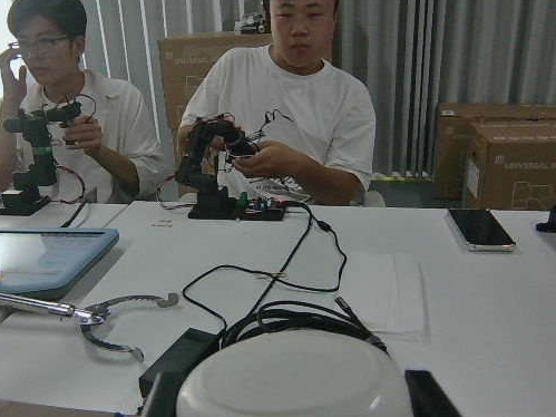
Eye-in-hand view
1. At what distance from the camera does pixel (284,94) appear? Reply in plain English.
The estimated depth of pixel (284,94) from the camera is 1.429 m.
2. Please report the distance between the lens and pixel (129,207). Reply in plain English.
Along the camera's viewing axis, pixel (129,207) is 1.140 m out.
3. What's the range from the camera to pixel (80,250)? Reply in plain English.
The distance from the camera to pixel (80,250) comes out to 0.877 m.
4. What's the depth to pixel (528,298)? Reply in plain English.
Looking through the camera, pixel (528,298) is about 0.762 m away.
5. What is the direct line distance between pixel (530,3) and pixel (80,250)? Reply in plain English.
A straight line from pixel (530,3) to pixel (80,250) would be 2.923 m long.
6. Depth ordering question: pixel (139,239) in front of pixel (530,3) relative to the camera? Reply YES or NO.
YES
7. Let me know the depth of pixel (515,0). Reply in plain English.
From the viewpoint of this photo, pixel (515,0) is 2.909 m away.
